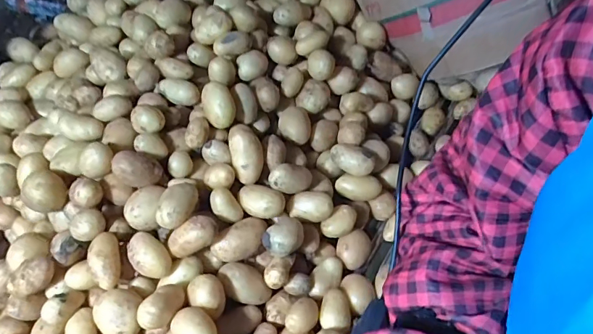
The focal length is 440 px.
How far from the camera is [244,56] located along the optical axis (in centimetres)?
63.1

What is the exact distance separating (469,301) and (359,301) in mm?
231

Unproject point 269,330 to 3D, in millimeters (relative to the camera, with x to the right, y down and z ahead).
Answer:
(-30, 182, 492)

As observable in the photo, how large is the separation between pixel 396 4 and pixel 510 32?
184mm

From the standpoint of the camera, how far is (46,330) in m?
0.47

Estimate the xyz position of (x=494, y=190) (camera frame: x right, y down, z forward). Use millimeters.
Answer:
(128, 15, 283)

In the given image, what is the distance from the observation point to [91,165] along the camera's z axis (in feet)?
1.70

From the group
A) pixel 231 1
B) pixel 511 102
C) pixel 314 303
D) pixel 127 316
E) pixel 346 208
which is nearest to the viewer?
pixel 511 102

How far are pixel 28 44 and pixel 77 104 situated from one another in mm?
274

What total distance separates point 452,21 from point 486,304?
437mm

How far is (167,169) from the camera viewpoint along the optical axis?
22.11 inches

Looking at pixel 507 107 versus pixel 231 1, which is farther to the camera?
pixel 231 1

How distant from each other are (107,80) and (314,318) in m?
0.42

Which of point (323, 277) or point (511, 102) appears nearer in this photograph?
point (511, 102)

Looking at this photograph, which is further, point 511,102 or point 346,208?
point 346,208

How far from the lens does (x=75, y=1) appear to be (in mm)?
904

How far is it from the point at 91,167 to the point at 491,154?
0.44 metres

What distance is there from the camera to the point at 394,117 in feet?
2.29

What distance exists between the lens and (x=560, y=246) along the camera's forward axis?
22.3cm

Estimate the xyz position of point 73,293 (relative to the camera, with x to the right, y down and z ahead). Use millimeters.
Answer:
(-245, 139, 484)

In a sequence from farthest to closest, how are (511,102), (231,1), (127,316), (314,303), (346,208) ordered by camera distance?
(231,1) > (346,208) > (314,303) > (127,316) > (511,102)

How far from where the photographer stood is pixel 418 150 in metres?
0.68

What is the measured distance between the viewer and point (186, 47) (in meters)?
0.66
